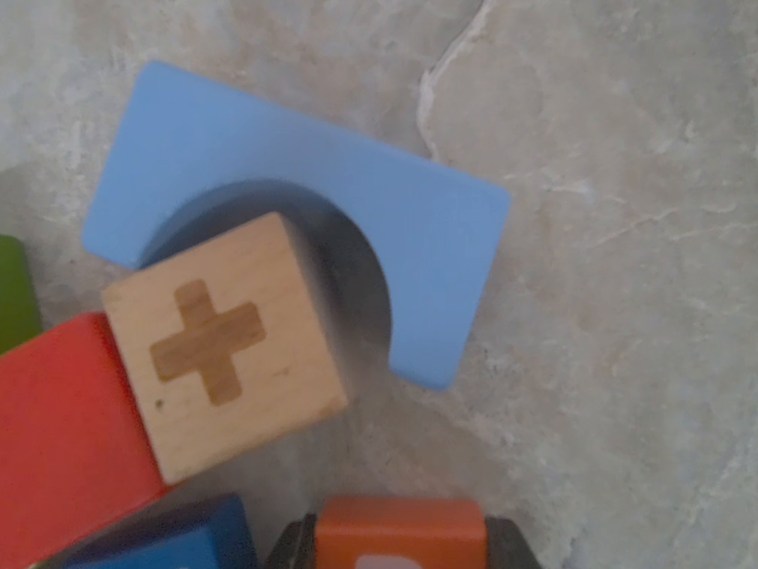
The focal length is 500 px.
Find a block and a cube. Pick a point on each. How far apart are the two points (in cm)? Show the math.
Block: at (39, 423), depth ≈ 7.8 cm
Cube: at (219, 320), depth ≈ 7.6 cm
Offset across the image ≈ 3.2 cm
Depth offset = 7.8 − 7.6 = 0.2 cm
Total distance = √(offset across the image² + depth offset²) = √(3.2² + 0.2²) = 3.2 cm
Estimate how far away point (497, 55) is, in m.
0.108
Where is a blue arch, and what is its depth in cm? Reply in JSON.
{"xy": [204, 145], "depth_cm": 7.8}
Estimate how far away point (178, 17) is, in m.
0.113
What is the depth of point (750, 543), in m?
0.099
